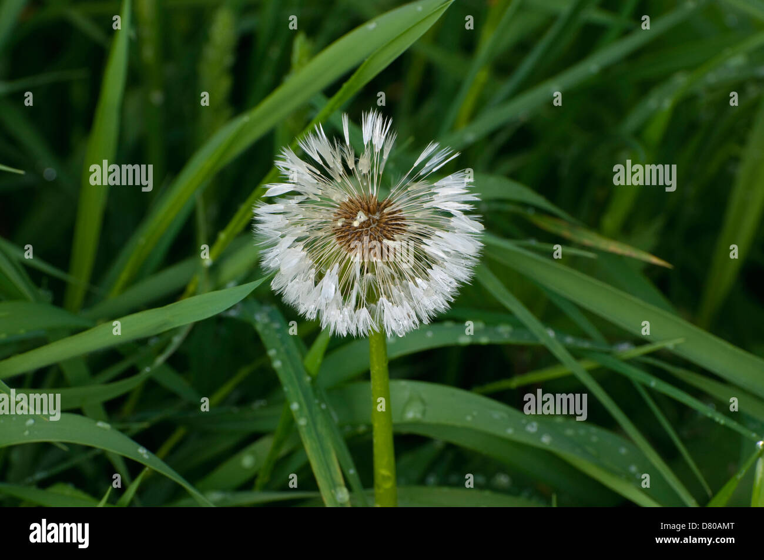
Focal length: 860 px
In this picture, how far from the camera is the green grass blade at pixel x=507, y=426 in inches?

7.4

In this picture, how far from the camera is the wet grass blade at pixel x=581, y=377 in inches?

7.3

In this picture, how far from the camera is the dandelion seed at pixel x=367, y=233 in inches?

6.0

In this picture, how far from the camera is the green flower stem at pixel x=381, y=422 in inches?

6.2

